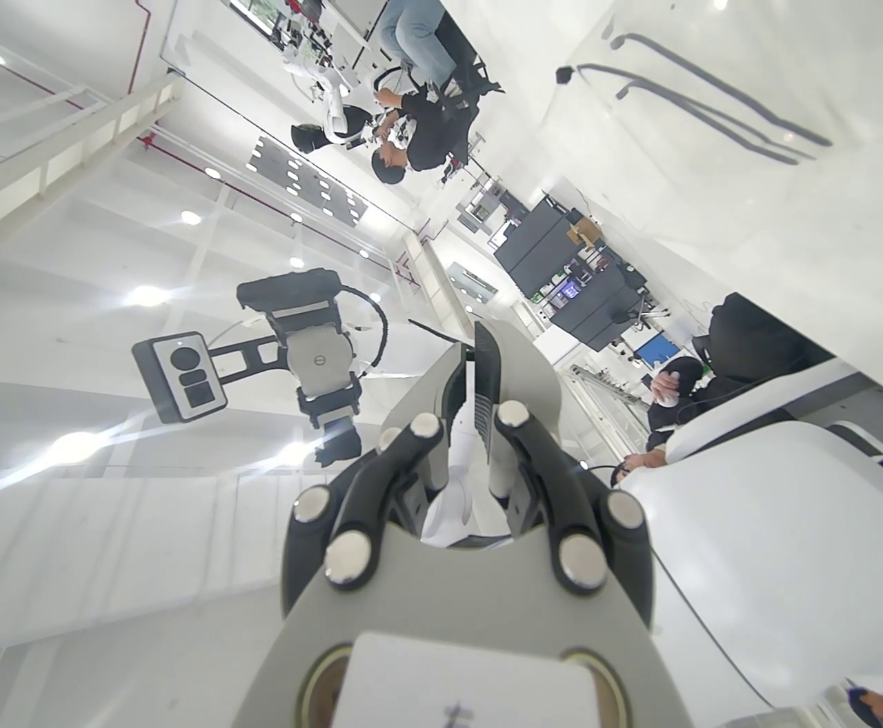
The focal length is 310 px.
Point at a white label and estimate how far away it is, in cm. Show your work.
Location: (468, 683)
Endpoints: (343, 680), (594, 680)
Apparent size = 594 - 343 = 251 px
Real size: about 3.6 cm
Depth = focal length * real size / apparent size = 310 * 3.6 / 251 = 4.4 cm
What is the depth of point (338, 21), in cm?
214.0
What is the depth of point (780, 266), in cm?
18.2
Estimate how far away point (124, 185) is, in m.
4.487
